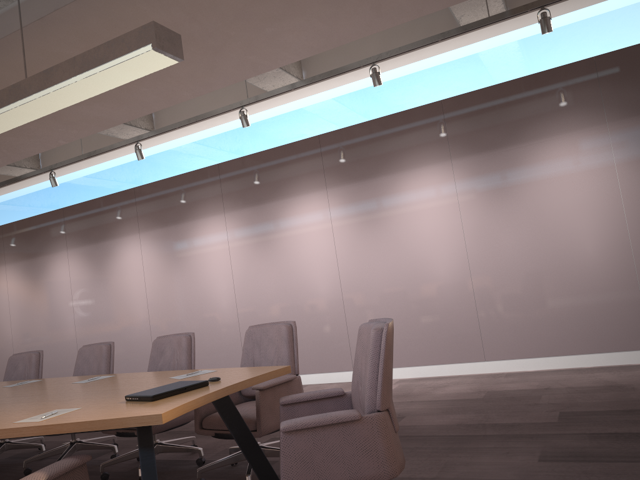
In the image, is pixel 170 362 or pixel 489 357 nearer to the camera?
pixel 170 362

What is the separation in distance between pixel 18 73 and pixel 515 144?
15.3 ft

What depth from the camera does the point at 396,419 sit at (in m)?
2.42

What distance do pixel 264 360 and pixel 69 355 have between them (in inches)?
243

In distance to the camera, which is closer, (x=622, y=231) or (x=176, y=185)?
(x=622, y=231)

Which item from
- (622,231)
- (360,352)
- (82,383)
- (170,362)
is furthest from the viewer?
(622,231)

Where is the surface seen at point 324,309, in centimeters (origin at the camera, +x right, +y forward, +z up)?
(6, 681, -86)

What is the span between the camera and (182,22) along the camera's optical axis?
12.6ft

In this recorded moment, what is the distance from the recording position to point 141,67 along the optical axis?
2.86 meters

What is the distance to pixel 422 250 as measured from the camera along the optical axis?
6276 mm

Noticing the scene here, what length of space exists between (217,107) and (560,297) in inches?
195

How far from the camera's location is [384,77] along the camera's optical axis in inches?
270

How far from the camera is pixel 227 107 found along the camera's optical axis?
5.94 metres

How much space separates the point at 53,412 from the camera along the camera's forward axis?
8.38 ft

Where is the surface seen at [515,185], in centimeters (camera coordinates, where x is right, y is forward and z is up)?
(206, 584, 57)

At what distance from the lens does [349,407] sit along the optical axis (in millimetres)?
2816

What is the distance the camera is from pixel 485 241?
19.6 ft

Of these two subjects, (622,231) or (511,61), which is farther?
(511,61)

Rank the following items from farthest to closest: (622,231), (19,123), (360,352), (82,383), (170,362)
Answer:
(622,231)
(170,362)
(82,383)
(19,123)
(360,352)

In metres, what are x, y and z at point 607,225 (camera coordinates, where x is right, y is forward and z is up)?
(2.82, 5.45, 0.14)

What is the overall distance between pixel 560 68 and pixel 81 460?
553cm

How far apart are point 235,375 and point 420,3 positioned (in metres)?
2.95

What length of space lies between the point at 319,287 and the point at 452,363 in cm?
182
